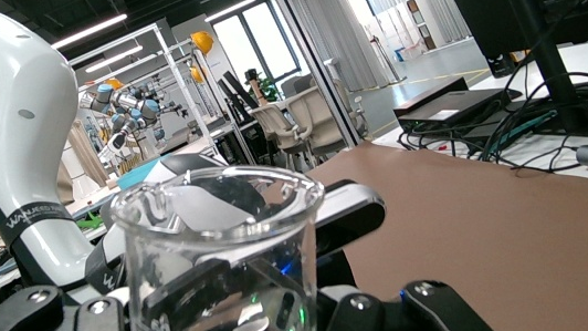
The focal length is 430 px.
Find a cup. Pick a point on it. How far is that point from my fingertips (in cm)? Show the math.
Where the fingertips would meet: at (240, 260), depth ≈ 16.4 cm
Cup: at (220, 238), depth ≈ 9.4 cm
Ahead = object depth − fingertip depth = 9.4 − 16.4 = -7.0 cm
Right of the fingertips ≈ 0.0 cm
Down from the fingertips ≈ -3.0 cm
Total distance = √(ahead² + right² + down²) = √((-7.0)² + 0.0² + (-3.0)²) = 7.6 cm
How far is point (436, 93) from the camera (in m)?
1.285
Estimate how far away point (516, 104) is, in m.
0.945
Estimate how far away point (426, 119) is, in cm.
109.7
